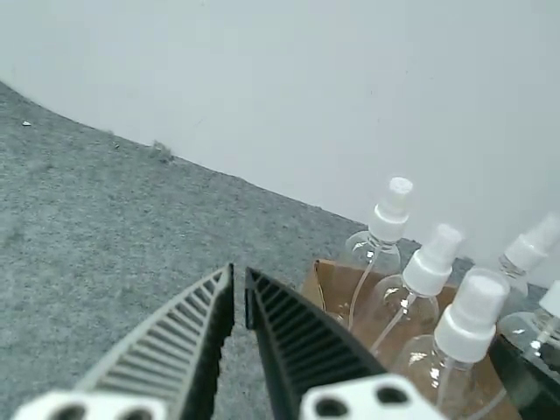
From where the picture was taken, the white wall at pixel (263, 79) is about 47.0cm away.
From where the picture was taken, point (234, 131) is about 51.5cm away.
From where the picture was taken, point (545, 137) is about 44.1cm away.
From where the picture was taken, point (229, 134) is about 51.9cm away.
From where the picture was taken, point (263, 131) is about 50.6cm away.
From where the picture was taken, point (445, 64) is about 42.4cm away.
Looking through the camera, point (222, 88) is about 48.5cm away.
Point (445, 64) and the white wall at pixel (263, 79) sit about 20.2cm from each other.
